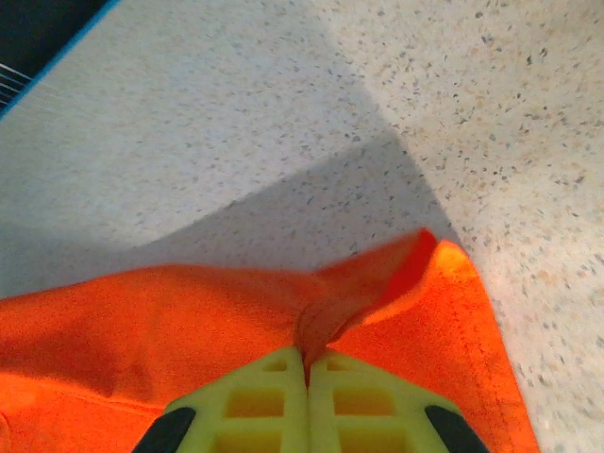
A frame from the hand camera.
From where this photo was taken, how far away is pixel (347, 361)?
Answer: That's 8.1 cm.
At what distance from the camera does pixel (558, 169) appear?
Answer: 16.6 cm from the camera.
I'd like to know the distance between pixel (470, 394) and pixel (217, 125).
Answer: About 24.4 cm, straight-line.
Please identify which of pixel (217, 125) and pixel (470, 394) is nearest the camera.
Answer: Pixel (470, 394) is the nearer one.
How far back from the lens is pixel (70, 107)?
Answer: The camera is 42.3 cm from pixel (70, 107).
Give me the depth of pixel (396, 397).
Answer: Around 6.7 cm.
Distance of pixel (347, 361) relative to pixel (174, 183)?
Answer: About 26.1 cm apart.
What depth would a depth sensor at the camera report for pixel (174, 183)?
Answer: 30.5 cm.
